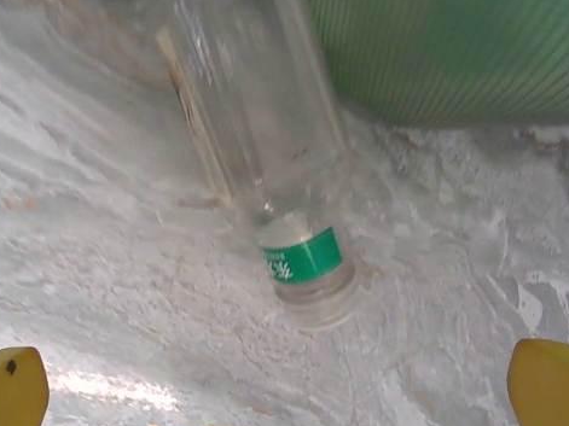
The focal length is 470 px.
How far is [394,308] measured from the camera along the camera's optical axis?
28.2 centimetres

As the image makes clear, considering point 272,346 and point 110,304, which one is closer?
point 110,304

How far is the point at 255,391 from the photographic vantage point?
0.825 feet

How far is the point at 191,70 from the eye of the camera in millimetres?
174

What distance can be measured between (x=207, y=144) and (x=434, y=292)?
179 mm

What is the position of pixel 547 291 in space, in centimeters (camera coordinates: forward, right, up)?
(33.2, 18.2, -5.4)

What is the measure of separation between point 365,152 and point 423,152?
4.0 centimetres

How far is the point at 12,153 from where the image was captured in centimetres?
19.6

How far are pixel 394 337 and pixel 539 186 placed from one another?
0.477ft

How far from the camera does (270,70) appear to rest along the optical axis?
17.7cm

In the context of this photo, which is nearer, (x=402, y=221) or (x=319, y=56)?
(x=319, y=56)

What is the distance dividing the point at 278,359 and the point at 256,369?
1.3 cm

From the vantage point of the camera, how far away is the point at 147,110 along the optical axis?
0.216 meters

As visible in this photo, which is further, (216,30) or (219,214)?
(219,214)

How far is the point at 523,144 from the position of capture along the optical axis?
311 millimetres

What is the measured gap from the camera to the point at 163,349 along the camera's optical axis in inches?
9.06

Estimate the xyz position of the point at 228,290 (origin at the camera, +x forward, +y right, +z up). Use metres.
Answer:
(0.240, -0.028, -0.039)
